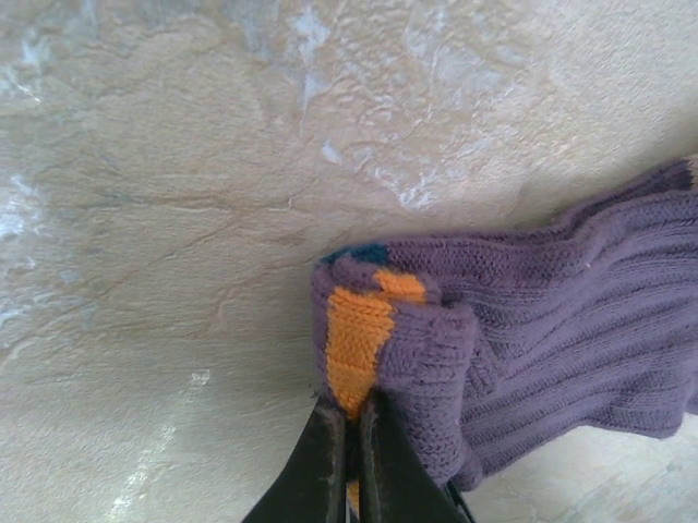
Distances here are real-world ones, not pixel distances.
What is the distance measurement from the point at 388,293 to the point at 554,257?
0.041m

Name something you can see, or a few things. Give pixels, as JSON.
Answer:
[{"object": "orange cuff band", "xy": [358, 332]}]

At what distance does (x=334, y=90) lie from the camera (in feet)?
0.243

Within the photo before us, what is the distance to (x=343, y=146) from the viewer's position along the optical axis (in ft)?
0.260

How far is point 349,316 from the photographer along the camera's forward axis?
7.4 cm

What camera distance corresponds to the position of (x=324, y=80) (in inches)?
2.87

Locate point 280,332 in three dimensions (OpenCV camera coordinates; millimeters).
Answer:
(-14, 16, 94)

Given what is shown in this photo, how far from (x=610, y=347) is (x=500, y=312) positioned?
4.7 centimetres

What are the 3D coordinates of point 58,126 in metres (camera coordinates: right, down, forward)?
(-0.043, -0.020, 0.064)

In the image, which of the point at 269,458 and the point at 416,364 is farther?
the point at 269,458

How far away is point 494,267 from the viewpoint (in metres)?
0.090

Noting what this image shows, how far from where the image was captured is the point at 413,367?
75mm

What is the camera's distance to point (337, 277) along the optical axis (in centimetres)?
8.1

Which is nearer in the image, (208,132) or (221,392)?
(208,132)

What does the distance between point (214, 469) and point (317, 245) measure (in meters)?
0.066

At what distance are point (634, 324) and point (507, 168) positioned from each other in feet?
0.200

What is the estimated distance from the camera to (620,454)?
0.181 meters

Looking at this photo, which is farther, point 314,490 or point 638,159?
point 638,159
